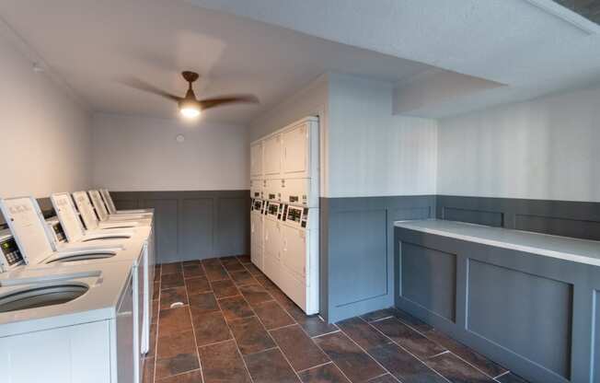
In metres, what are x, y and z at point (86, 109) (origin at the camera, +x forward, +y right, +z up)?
(3.92, -2.91, 1.12)

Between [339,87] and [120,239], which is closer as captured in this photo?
[120,239]

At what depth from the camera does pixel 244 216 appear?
5.21m

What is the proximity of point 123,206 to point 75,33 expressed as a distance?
9.90 feet

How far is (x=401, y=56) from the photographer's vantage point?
175cm

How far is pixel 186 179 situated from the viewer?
481cm

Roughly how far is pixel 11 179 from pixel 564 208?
4134 mm

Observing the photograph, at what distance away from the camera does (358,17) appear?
52.1 inches

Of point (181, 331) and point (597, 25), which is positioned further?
point (181, 331)

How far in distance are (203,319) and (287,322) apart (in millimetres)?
822

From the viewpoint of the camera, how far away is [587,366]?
1.69 meters

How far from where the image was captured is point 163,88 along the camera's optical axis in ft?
10.3

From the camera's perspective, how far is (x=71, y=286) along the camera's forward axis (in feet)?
4.19

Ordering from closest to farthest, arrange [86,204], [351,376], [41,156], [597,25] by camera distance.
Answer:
[597,25], [351,376], [41,156], [86,204]

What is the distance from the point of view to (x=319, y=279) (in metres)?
2.88

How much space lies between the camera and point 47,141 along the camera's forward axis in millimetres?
2566

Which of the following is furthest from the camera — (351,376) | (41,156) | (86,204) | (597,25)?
(86,204)

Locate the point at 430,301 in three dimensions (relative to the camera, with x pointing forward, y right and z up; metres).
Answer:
(2.68, 1.21, -1.03)

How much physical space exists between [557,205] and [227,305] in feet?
10.5

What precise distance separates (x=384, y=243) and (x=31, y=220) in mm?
2859

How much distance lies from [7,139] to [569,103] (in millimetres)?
4157

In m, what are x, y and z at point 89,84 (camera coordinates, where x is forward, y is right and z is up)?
(3.04, -2.22, 1.13)

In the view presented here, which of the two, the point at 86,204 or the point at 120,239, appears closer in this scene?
the point at 120,239
